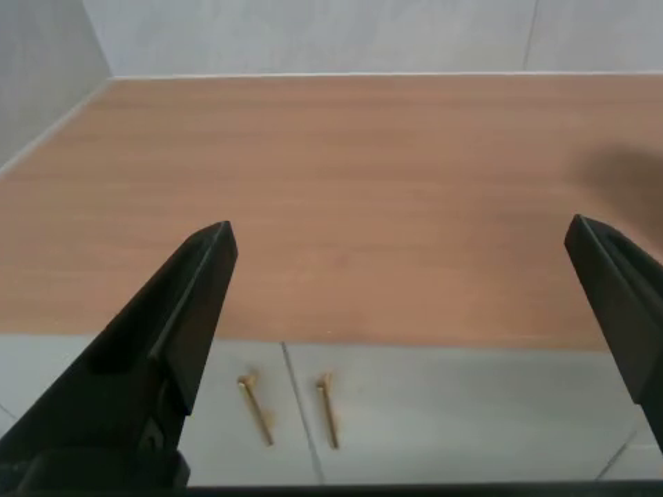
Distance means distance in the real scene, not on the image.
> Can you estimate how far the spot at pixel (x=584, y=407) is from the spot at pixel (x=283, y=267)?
Roughly 357 millimetres
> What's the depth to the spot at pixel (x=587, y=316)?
Roughly 389 millimetres
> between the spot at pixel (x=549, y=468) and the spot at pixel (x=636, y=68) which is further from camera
The spot at pixel (x=636, y=68)
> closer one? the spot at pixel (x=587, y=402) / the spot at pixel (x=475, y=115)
The spot at pixel (x=587, y=402)
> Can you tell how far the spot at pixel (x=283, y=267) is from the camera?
Roughly 475 millimetres
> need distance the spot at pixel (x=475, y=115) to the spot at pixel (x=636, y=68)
Roughly 354 millimetres
